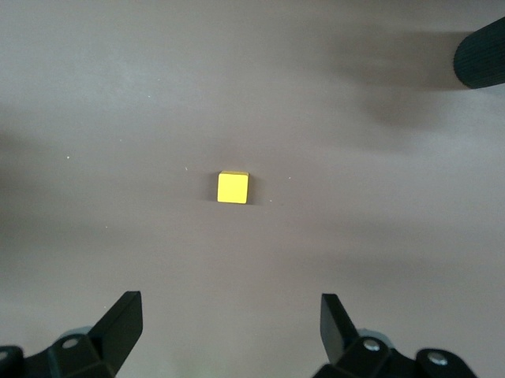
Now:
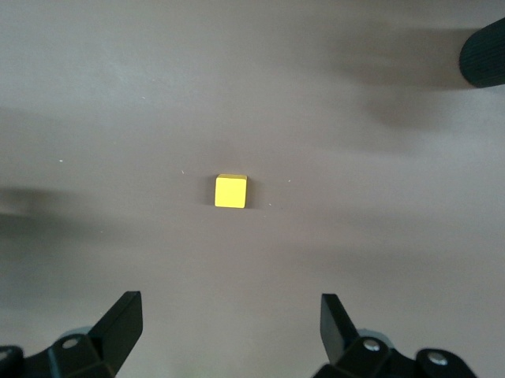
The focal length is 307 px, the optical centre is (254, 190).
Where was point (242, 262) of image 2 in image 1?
[243, 257]
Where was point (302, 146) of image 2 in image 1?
[302, 144]
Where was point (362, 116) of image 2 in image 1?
[360, 116]
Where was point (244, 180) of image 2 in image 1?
[246, 177]
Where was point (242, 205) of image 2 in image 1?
[244, 201]
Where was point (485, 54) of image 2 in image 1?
[478, 56]
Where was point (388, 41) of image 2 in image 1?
[385, 43]
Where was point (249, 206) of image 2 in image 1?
[251, 202]
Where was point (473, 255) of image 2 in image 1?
[468, 251]
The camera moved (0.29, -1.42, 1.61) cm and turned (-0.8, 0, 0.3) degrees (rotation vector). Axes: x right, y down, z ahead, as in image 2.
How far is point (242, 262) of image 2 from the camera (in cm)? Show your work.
Match in image 1: (243, 257)
Lens distortion: small
Corrected for the turn = (243, 257) rotated by (0.8, 0, -0.3) degrees = (243, 253)
Parallax in y = 253 − 262 = -9 px, too small to triangulate
Depth by eye ≈ 58.0 cm
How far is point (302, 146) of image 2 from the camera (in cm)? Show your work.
Match in image 1: (302, 144)
Lens distortion: small
Corrected for the turn = (302, 144) rotated by (0.8, 0, -0.3) degrees = (302, 139)
Parallax in y = 139 − 146 = -7 px, too small to triangulate
Depth by eye ≈ 53.9 cm
